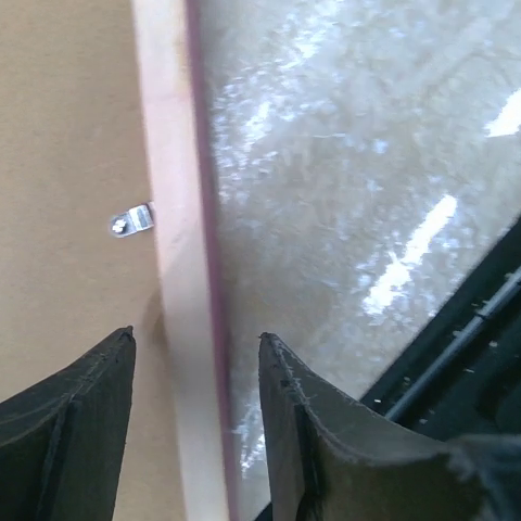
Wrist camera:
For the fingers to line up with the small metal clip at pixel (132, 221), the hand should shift 1 in to the left.
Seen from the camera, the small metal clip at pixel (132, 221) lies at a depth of 6 in.
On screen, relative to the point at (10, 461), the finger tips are higher.
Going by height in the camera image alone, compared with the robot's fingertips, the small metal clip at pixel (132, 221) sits higher.
